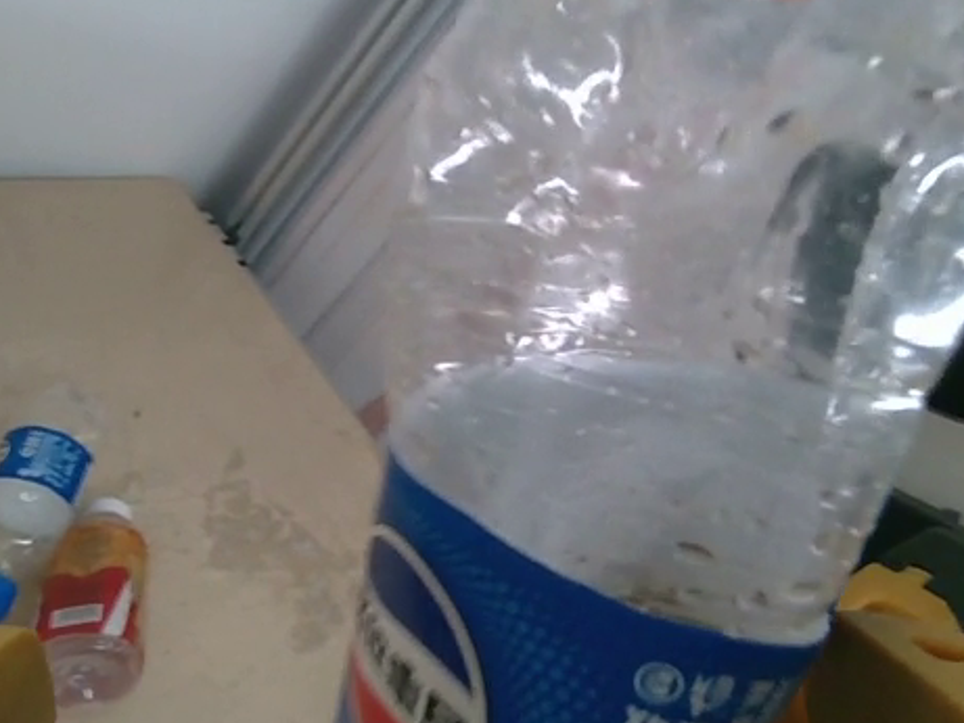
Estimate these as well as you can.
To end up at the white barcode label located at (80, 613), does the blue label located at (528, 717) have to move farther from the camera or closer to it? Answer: farther
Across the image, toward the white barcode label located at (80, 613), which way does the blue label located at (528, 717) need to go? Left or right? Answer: left
